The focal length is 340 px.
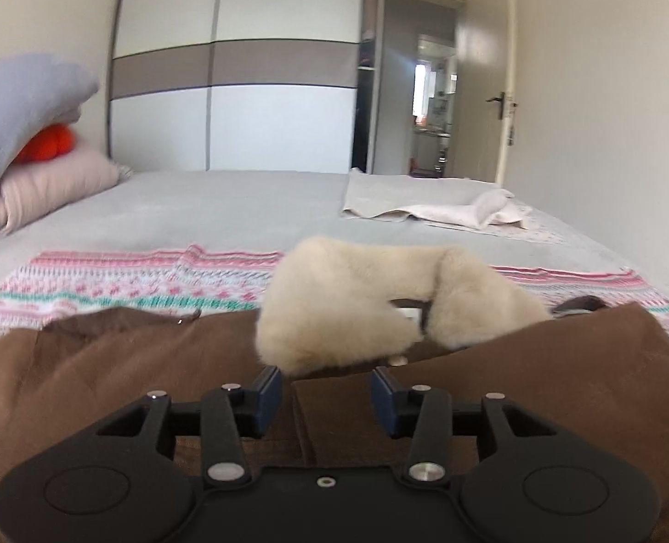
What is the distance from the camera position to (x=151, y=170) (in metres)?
1.826

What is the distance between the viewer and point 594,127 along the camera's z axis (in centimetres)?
113.8

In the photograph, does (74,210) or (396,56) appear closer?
(74,210)

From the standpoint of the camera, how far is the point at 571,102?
4.063 ft

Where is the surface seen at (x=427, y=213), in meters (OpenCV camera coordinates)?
(0.189, -0.120, 0.674)

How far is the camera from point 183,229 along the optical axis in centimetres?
55.8

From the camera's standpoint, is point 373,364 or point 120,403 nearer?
point 120,403

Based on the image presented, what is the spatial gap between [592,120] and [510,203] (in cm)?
91.2

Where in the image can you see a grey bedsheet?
[222, 208]

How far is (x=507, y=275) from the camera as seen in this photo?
46.6cm

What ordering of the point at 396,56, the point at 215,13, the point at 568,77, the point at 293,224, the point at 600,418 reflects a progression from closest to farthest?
the point at 600,418 → the point at 293,224 → the point at 568,77 → the point at 215,13 → the point at 396,56

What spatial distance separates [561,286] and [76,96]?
1.214 metres

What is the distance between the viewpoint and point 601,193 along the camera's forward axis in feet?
3.868

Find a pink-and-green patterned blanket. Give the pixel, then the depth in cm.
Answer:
[116,281], 35.7 cm

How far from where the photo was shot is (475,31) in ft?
6.127

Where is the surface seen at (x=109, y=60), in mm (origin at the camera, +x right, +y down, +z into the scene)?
(-1386, -1366, 1483)

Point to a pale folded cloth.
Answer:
(442, 203)

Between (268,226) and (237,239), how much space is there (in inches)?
3.38

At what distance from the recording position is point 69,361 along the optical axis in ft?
0.597

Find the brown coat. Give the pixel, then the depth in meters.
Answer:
(540,387), 0.191 meters

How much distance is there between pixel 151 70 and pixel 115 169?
1134 mm
